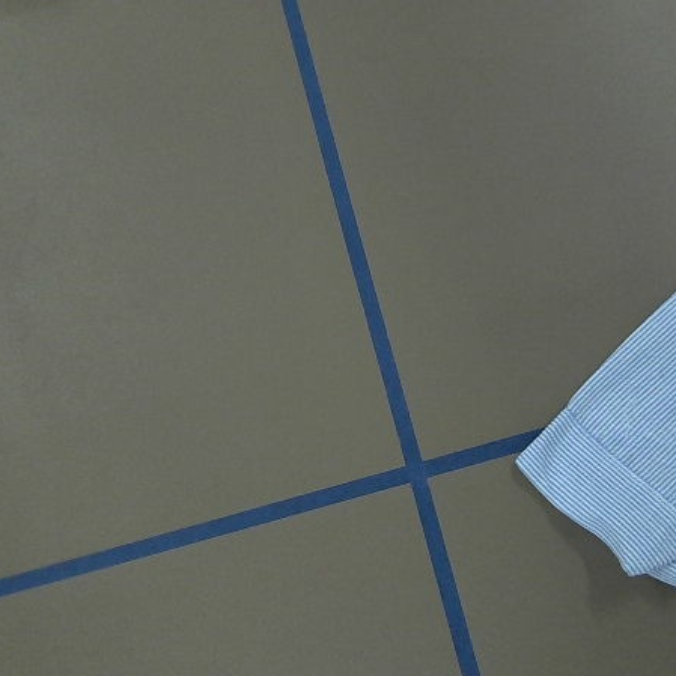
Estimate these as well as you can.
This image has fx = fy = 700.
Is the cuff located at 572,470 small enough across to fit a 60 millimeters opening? Yes.
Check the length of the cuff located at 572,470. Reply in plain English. About 96 millimeters.
